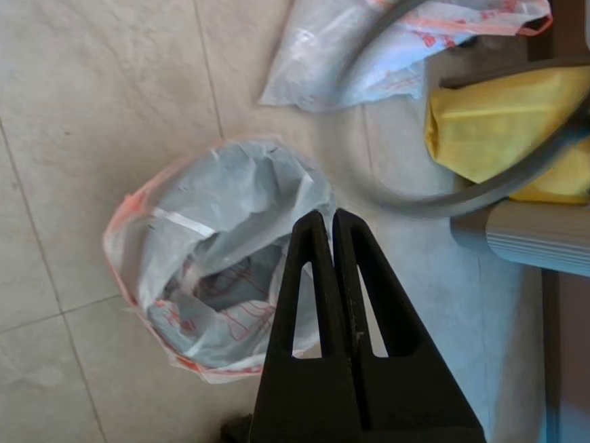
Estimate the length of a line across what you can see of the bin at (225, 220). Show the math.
Actual size ≈ 24.9 cm
Opposite edges: (160, 344), (270, 136)
Apparent size = √((270 - 160)² + (344 - 136)²) = 235 px
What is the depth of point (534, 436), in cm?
133.8
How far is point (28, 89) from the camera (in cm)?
59.3
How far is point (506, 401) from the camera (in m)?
1.237
